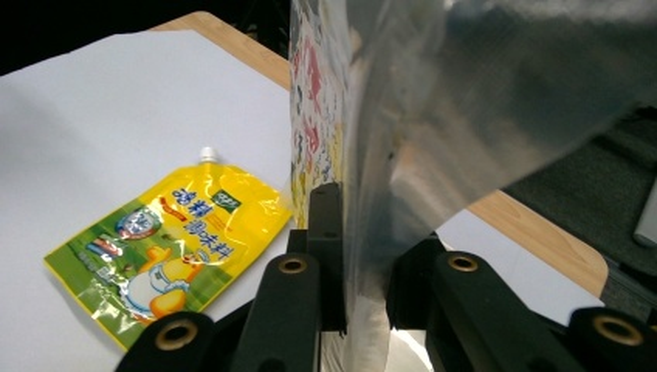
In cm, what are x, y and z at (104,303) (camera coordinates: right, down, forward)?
(-19.3, 10.1, 28.8)

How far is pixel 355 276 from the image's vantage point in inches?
2.99

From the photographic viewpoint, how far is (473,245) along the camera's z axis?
0.38 meters

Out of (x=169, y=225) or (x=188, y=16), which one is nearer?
(x=169, y=225)

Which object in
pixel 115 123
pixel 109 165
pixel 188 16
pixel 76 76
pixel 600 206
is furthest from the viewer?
pixel 600 206

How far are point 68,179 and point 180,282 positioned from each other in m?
0.21

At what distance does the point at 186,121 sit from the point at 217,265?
0.23 meters

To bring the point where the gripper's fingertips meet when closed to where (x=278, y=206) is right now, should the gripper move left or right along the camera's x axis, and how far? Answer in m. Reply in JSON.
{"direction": "left", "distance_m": 0.064}

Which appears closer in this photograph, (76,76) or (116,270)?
(116,270)

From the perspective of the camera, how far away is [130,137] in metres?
0.43

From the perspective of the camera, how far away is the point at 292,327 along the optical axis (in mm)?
54

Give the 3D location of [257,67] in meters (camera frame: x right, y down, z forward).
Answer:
(-0.117, -0.198, 0.561)

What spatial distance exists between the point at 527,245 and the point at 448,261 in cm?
38.6

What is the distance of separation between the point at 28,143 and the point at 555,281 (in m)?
0.64

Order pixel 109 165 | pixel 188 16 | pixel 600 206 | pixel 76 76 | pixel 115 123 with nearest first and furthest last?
1. pixel 109 165
2. pixel 115 123
3. pixel 76 76
4. pixel 188 16
5. pixel 600 206

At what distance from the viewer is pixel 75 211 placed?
36.5cm

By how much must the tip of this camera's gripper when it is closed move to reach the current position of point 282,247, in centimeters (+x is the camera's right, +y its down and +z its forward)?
(-5.7, 5.8, 24.5)

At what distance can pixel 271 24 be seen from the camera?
158.4 cm

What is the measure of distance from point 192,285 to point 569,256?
1.371 ft

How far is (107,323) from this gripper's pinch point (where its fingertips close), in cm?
28.0

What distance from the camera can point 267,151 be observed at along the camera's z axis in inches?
17.25

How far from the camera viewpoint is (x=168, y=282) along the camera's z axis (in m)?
0.31

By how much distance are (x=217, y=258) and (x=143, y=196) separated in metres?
0.12

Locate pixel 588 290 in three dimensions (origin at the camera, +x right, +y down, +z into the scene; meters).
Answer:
(0.288, 0.116, 0.371)

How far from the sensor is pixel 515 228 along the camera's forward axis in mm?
404

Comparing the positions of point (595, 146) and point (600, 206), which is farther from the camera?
point (595, 146)

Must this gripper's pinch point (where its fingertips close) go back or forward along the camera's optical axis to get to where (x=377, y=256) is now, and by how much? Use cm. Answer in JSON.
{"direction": "back", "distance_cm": 3.8}
